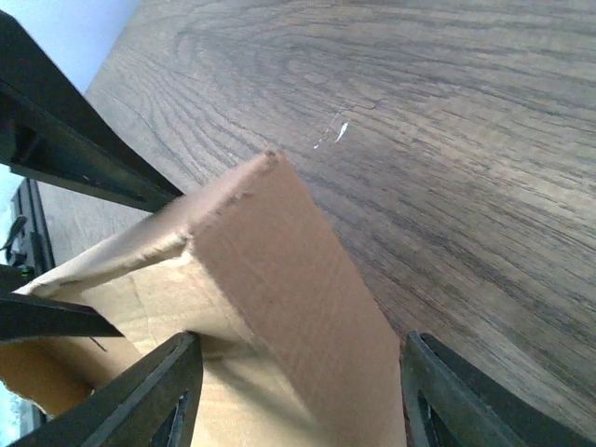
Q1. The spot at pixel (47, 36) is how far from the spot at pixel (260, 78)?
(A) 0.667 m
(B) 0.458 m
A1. B

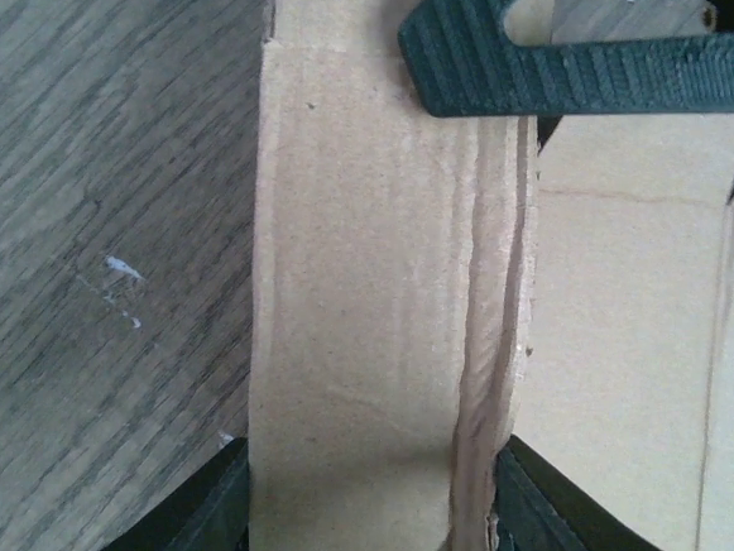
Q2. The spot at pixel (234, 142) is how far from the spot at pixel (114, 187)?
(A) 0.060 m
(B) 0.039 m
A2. B

